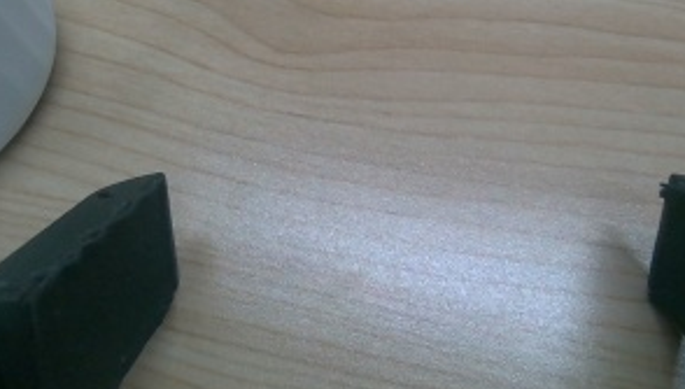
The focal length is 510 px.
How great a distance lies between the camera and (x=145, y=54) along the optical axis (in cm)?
12.5

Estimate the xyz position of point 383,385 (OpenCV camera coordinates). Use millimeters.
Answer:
(8, 35, 94)

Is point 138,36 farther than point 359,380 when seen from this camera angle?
Yes

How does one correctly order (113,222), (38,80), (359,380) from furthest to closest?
(38,80) → (359,380) → (113,222)

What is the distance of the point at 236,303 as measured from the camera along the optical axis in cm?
10.1

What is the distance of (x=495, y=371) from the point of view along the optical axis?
3.69 inches

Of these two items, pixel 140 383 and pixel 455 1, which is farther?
pixel 455 1

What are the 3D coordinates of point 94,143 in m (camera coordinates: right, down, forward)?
(-0.056, -0.012, 0.116)

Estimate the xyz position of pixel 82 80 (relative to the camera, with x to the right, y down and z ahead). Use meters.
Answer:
(-0.062, -0.028, 0.123)

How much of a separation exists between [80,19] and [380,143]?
0.085 m

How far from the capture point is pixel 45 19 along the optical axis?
119 mm

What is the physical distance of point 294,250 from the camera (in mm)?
104

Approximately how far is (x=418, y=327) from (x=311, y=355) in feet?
0.068

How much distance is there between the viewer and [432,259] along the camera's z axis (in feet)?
0.336

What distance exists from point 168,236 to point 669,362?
0.306ft

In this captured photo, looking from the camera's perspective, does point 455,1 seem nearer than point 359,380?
No

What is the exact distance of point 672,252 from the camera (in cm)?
7.8

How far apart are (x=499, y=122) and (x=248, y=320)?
69 millimetres

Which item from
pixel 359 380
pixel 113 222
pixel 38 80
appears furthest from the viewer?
pixel 38 80

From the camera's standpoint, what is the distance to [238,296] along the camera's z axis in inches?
3.99

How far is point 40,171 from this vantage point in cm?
11.3

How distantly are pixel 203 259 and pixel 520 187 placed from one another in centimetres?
6.8

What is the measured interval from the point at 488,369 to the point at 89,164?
93 millimetres
